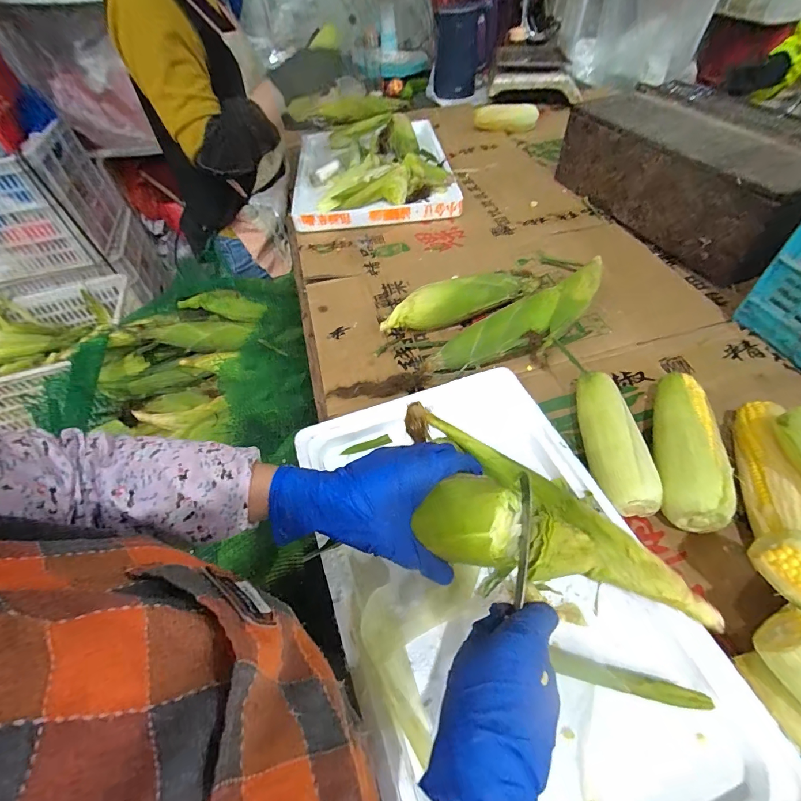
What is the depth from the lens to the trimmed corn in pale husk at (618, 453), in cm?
46.7
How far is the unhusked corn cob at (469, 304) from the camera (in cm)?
65.2
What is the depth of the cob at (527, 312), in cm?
60.0
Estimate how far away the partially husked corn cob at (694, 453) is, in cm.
46.2
